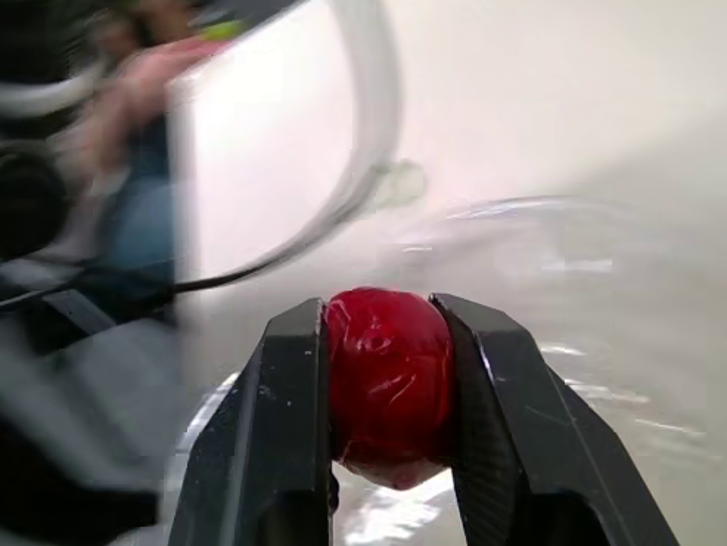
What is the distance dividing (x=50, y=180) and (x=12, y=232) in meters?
0.030

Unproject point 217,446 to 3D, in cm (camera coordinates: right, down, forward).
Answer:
(-1.6, 1.9, 6.2)

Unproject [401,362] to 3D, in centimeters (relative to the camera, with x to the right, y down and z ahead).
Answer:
(0.5, 1.2, 7.7)

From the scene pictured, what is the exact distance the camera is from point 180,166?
1.652 ft

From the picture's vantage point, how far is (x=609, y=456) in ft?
0.208

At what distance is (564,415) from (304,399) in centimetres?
2.9

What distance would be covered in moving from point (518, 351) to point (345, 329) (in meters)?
0.023

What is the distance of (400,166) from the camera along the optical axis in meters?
0.343

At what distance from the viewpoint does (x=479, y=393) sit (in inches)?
2.86

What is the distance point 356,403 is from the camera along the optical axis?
0.255ft

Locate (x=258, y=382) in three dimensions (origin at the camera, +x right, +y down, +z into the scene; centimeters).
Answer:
(-1.3, 1.3, 6.8)

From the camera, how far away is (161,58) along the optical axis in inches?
29.24

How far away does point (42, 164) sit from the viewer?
0.252m

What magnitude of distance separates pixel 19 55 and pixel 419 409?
0.759 ft

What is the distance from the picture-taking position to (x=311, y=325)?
0.080m

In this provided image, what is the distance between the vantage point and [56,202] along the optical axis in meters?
0.265
